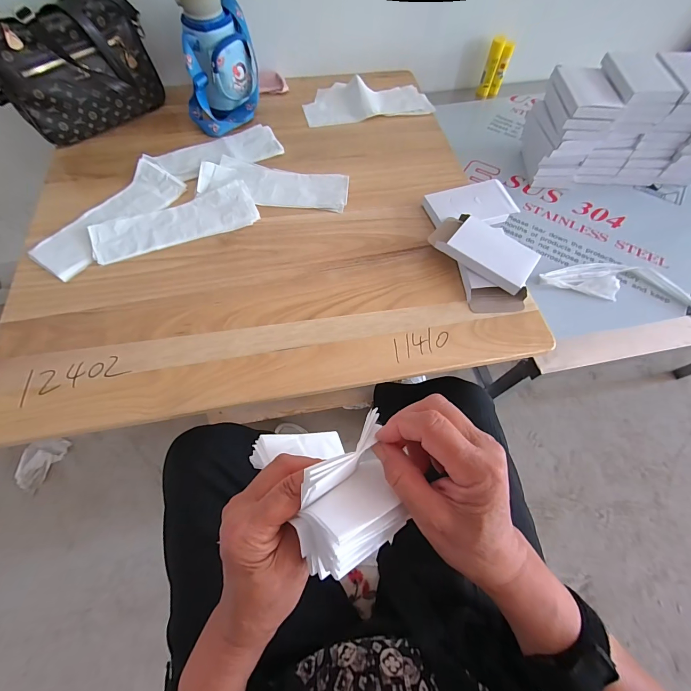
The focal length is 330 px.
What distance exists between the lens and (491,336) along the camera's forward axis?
484 mm

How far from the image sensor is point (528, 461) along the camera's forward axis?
2.994 feet

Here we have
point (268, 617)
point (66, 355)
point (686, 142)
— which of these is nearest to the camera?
point (268, 617)

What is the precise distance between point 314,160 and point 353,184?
0.332 feet

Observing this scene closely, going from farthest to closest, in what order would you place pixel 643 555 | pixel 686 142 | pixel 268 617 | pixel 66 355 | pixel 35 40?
pixel 643 555
pixel 686 142
pixel 35 40
pixel 66 355
pixel 268 617

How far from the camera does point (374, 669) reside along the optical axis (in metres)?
0.258

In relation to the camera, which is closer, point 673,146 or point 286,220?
point 286,220

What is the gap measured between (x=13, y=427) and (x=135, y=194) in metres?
0.404

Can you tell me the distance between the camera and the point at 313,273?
1.710 feet

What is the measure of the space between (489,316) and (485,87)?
2.339 feet

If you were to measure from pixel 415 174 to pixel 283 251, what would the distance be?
310mm

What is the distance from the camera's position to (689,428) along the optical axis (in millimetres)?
943

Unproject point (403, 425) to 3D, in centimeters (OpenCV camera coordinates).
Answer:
(3.7, 5.1, 21.2)

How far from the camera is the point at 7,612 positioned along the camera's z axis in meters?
0.744

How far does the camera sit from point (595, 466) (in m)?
0.912

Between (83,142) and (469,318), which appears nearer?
(469,318)

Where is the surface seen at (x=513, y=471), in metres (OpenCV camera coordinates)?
(0.219, 0.163, 0.432)

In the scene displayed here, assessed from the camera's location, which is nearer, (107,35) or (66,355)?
(66,355)

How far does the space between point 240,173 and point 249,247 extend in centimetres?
17.5

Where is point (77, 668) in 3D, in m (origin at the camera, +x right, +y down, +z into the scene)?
(-0.550, 0.664, 0.683)

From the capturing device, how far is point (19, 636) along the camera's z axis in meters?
0.722

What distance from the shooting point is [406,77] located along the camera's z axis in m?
0.799

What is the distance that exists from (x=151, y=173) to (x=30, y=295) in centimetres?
27.7
